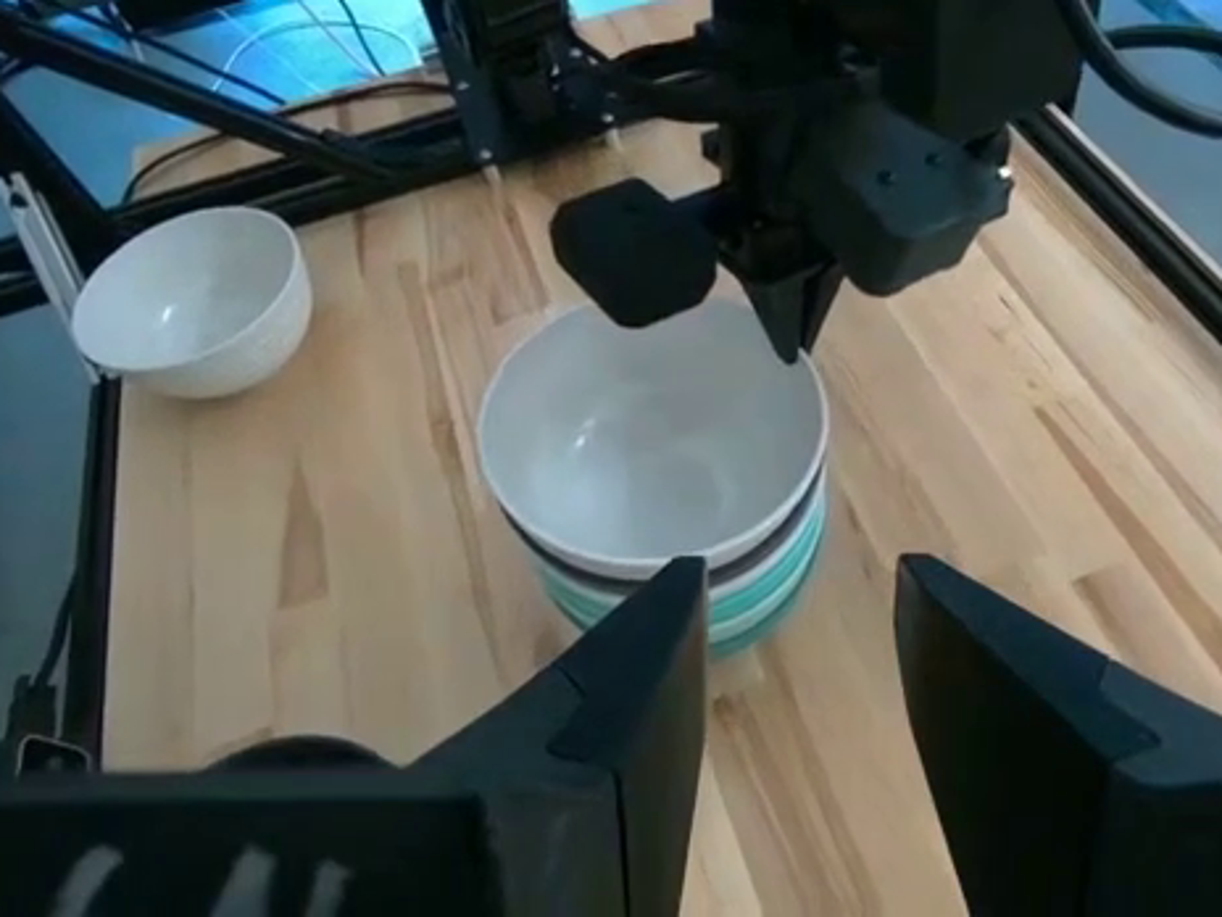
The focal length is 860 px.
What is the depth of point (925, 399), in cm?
57.0
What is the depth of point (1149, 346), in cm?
57.8
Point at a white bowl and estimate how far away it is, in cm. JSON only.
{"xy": [190, 322], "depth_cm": 62.5}
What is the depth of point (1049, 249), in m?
0.635
